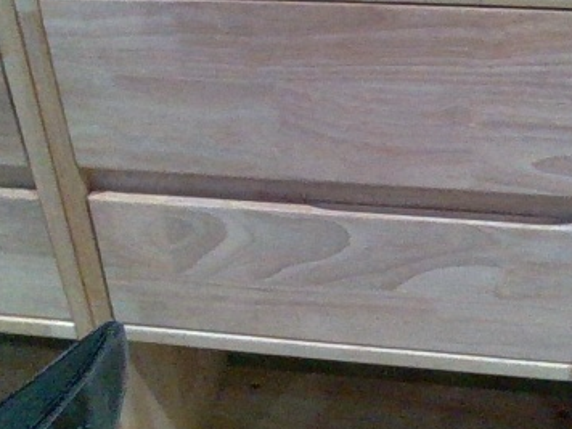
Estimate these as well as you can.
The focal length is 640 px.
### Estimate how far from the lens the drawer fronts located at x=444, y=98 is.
About 16.3 inches

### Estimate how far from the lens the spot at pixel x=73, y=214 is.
About 21.0 inches

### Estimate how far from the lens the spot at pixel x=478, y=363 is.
About 21.1 inches

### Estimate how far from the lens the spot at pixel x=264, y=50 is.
About 16.6 inches

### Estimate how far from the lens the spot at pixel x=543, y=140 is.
About 16.5 inches

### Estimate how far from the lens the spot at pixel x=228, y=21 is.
About 16.3 inches

